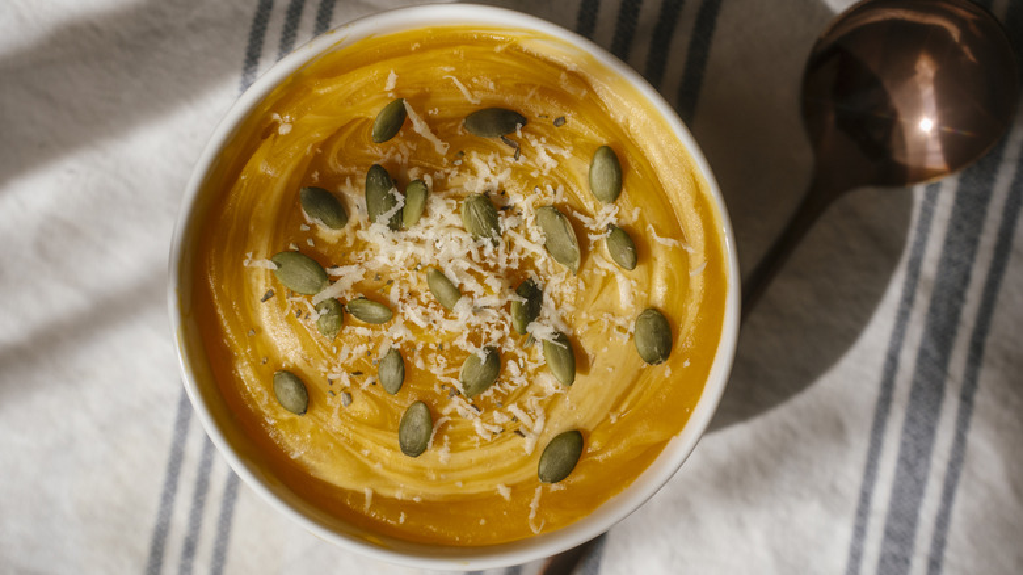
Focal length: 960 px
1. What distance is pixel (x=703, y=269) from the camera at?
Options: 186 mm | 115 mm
186 mm
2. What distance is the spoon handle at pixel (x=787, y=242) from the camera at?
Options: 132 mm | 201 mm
201 mm
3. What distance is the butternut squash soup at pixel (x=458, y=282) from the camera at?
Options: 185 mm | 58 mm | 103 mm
185 mm
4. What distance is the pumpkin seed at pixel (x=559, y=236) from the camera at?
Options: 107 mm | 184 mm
184 mm
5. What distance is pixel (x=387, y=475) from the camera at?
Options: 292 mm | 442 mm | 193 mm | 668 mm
193 mm
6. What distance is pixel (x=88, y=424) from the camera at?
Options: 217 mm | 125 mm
217 mm
